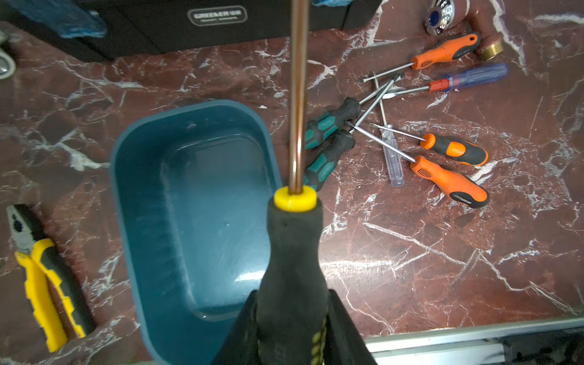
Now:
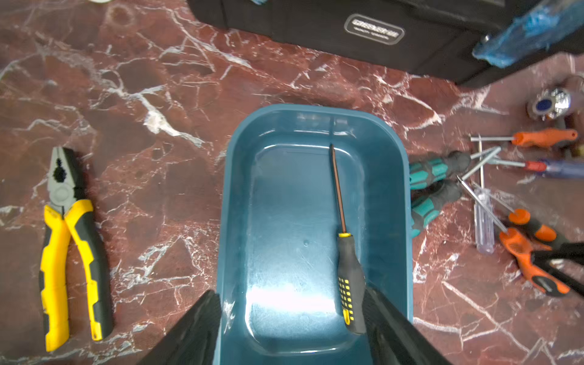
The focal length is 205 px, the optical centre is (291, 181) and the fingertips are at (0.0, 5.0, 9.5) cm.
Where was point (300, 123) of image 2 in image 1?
[178, 126]
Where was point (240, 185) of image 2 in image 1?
[150, 194]
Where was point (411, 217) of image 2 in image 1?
[304, 176]
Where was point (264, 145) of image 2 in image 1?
[170, 151]
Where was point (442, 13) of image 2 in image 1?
out of view
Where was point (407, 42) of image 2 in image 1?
[256, 13]
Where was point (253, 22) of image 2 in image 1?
[123, 47]
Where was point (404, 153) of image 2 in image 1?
[262, 125]
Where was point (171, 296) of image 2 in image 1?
[131, 294]
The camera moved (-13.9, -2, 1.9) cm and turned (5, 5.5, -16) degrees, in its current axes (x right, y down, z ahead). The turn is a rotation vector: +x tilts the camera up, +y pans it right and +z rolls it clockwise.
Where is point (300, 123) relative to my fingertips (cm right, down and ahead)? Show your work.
Match in image 1: (178, 126)
Lens distortion: small
Corrected for the turn = (178, 126) rotated by (-5, -5.5, 16) degrees = (173, 110)
Disparity in x = 173 - 300 = -127 px
Pixels from centre = 173 - 291 = -118 px
Depth = (focal length * move right - pixels from centre * move ahead) / disparity = (205 * (-13.9) - (-118) * 1.9) / (-127) = (-2849.5 - (-224.2)) / (-127) = -2625.3 / (-127) = 20.7 cm
Right of the camera ~ 0.9 cm
Down from the camera ~ -5.5 cm
Offset = (right, down, depth) - fingertips = (0.9, -5.5, 20.7) - (0.0, 5.0, 9.5) = (0.9, -10.5, 11.2) cm
Between the fingers? no
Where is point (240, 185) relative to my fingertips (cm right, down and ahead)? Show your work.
Match in image 1: (150, 194)
Lens distortion: small
Corrected for the turn = (150, 194) rotated by (-5, -5.5, 16) degrees = (118, 168)
Disparity in x = 118 - 240 = -122 px
Pixels from centre = 118 - 291 = -173 px
Depth = (focal length * move right - pixels from centre * move ahead) / disparity = (205 * (-13.9) - (-173) * 1.9) / (-122) = (-2849.5 - (-328.7)) / (-122) = -2520.8 / (-122) = 20.7 cm
Right of the camera = (x - centre x) * depth / focal length = (240 - 291) * 20.7 / 205 = -5.1 cm
Down from the camera = (y - centre y) * depth / focal length = (185 - 181) * 20.7 / 205 = 0.4 cm
Offset = (right, down, depth) - fingertips = (-5.1, 0.4, 20.7) - (0.0, 5.0, 9.5) = (-5.1, -4.6, 11.2) cm
Between the fingers? no
